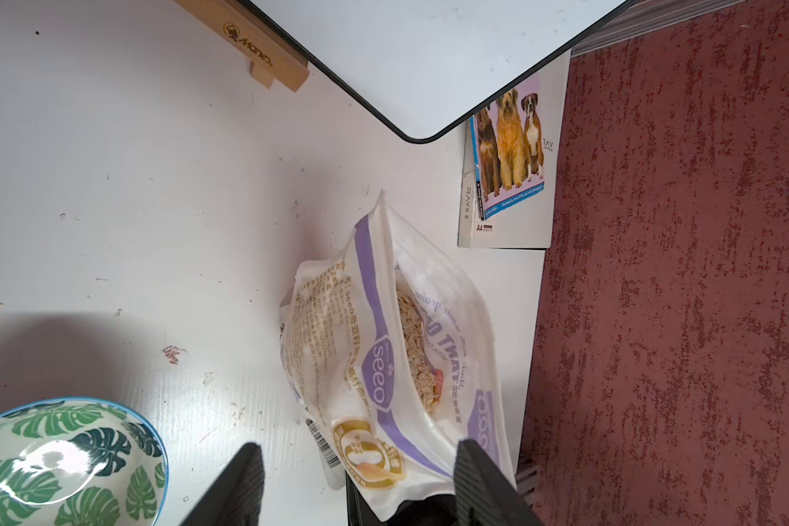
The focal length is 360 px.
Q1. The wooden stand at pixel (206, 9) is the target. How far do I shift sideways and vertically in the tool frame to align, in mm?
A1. left: 97 mm; up: 115 mm

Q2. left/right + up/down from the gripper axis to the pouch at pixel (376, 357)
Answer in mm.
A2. right: 8 mm; down: 25 mm

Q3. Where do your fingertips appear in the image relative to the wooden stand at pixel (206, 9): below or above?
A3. below

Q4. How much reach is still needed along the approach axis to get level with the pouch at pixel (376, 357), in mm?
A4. 64 mm

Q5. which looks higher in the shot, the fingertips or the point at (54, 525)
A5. the fingertips

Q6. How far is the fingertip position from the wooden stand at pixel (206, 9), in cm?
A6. 25.6 cm

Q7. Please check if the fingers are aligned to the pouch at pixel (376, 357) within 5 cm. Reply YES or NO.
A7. YES

